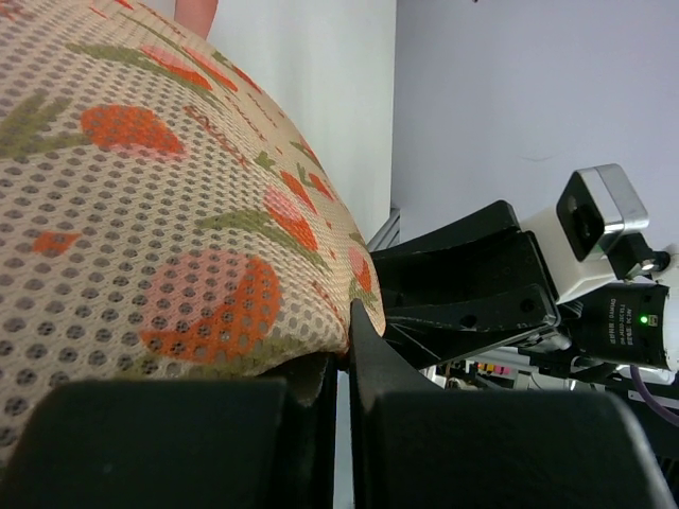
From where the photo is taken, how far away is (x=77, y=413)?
0.034 metres

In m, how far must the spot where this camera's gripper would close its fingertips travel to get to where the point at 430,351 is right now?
0.134

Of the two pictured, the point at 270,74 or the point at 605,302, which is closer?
the point at 605,302

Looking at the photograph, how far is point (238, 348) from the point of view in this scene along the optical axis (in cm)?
8.3

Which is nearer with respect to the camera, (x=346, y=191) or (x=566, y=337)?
(x=566, y=337)

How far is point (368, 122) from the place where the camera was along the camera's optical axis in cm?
56.3

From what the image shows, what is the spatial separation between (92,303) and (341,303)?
0.208ft

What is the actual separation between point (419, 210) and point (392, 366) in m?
0.748

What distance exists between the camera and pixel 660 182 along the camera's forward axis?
0.648m

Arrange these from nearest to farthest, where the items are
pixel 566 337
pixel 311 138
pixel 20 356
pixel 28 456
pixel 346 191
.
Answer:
pixel 28 456 < pixel 20 356 < pixel 566 337 < pixel 311 138 < pixel 346 191

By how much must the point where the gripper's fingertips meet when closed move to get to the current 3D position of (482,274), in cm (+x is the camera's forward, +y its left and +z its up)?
(11.3, -8.8, 0.7)

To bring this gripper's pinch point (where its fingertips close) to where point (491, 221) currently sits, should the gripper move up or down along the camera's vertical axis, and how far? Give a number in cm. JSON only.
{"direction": "up", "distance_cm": 4.1}

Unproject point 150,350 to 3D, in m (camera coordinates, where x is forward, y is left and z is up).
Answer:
(0.075, 0.035, -0.017)

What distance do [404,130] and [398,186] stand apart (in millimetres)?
105

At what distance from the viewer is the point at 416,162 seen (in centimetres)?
77.2

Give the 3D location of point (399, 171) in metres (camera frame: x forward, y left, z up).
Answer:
(0.789, -0.102, 0.162)

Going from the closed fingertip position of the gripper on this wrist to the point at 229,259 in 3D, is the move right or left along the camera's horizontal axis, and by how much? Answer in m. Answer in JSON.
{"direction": "left", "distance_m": 0.025}

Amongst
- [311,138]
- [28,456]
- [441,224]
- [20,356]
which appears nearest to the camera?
[28,456]

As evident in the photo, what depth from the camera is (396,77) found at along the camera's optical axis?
2.348 ft

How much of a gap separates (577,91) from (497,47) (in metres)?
0.144

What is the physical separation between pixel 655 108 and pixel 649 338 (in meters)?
0.532

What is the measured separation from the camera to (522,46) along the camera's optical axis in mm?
647

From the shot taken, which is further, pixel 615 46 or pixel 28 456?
pixel 615 46

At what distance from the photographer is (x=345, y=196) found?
50.9 cm

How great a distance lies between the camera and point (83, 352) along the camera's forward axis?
0.069 metres

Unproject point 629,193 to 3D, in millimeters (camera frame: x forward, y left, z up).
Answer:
(209, -145, 32)

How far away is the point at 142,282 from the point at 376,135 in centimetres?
55.9
